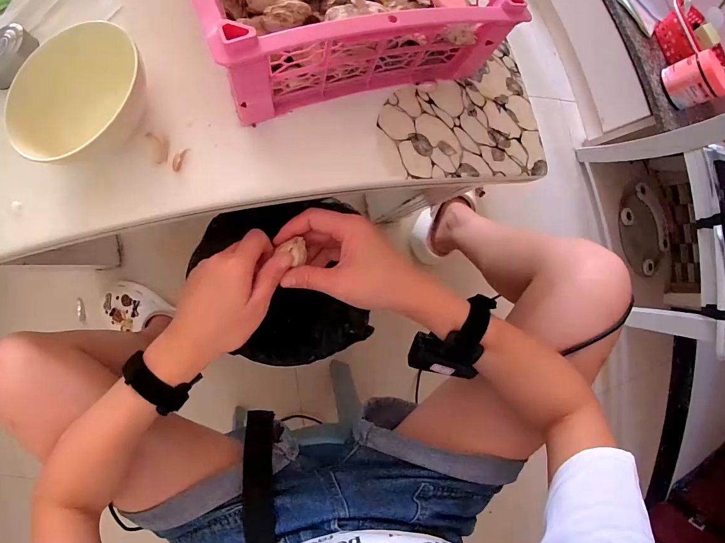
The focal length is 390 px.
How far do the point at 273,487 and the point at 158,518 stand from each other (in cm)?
13.3

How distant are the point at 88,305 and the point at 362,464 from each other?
656mm

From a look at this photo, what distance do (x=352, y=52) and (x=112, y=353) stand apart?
1.265 ft

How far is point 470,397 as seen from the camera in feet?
1.450

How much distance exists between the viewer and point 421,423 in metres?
0.463

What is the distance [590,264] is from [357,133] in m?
0.282

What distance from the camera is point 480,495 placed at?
38.5 cm

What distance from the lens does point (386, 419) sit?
50.4cm

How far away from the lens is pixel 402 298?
31.6 cm

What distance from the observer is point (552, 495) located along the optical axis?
228 millimetres

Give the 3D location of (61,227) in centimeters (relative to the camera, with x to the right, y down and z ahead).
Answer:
(-24.7, -4.3, 25.0)

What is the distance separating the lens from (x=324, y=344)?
1.622 ft

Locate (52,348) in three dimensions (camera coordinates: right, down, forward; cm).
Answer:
(-32.1, 7.7, 30.4)

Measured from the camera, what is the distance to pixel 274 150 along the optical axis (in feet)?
0.943

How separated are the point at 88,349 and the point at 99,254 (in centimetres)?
40.8

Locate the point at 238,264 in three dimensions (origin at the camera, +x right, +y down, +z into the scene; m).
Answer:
(-0.098, -0.007, 0.295)

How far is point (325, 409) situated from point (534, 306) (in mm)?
522

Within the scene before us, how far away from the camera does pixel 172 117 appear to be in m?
0.271
